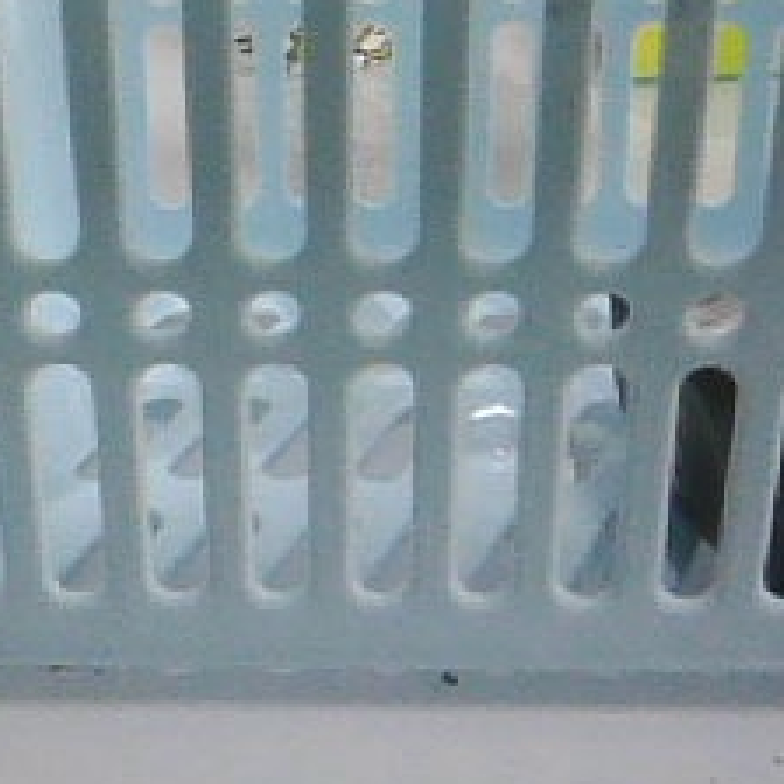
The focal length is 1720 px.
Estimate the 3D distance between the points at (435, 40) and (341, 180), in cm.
2.9
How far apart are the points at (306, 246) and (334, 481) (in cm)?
4.9
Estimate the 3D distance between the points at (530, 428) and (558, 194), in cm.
4.7
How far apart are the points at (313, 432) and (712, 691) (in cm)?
10.3
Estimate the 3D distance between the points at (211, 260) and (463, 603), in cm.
8.6
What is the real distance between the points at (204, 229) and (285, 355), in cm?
2.8
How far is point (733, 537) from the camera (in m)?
0.32
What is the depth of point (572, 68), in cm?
27.4
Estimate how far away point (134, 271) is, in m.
0.29
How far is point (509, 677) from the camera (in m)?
0.35
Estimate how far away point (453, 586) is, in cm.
32.4
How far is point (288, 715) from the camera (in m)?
0.34
